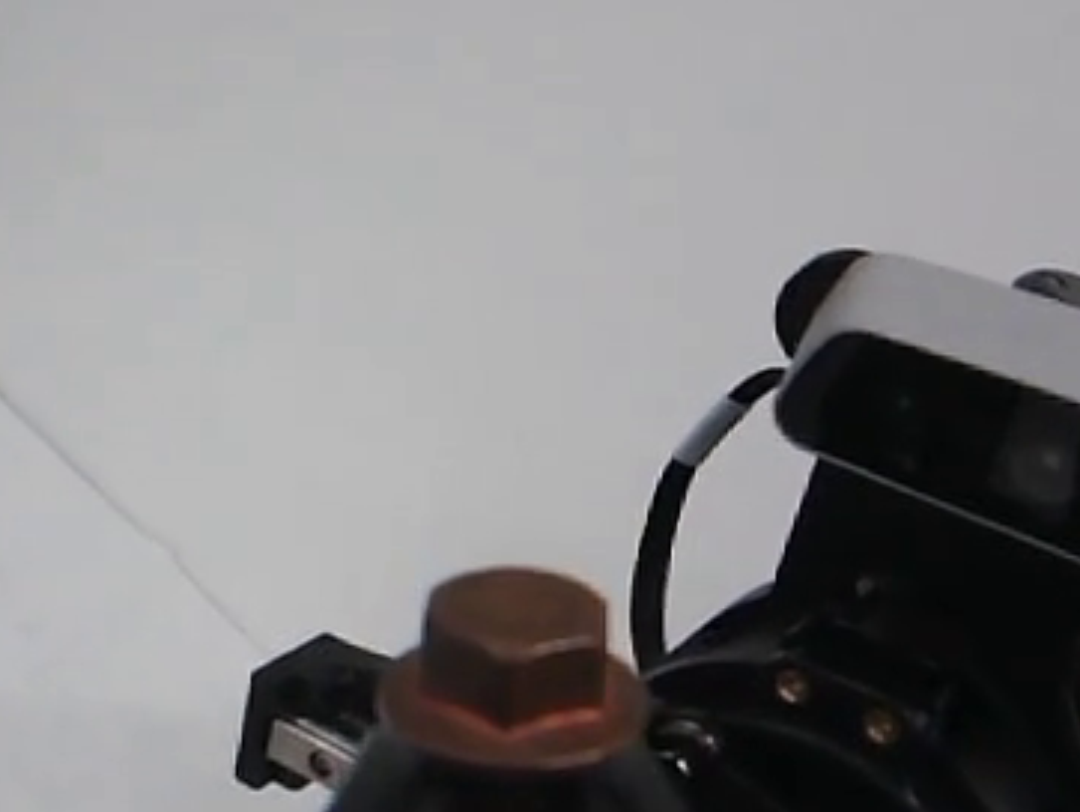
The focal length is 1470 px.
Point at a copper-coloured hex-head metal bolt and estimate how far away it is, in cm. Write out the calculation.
Location: (508, 679)
Opposite edges: (513, 568), (513, 768)
Apparent size = 768 - 568 = 200 px
Actual size: about 1.4 cm
Distance from the camera = focal length * actual size / apparent size = 1470 * 1.4 / 200 = 10.3 cm
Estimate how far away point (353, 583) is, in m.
0.759
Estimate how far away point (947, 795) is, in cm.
18.3
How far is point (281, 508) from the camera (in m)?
0.759
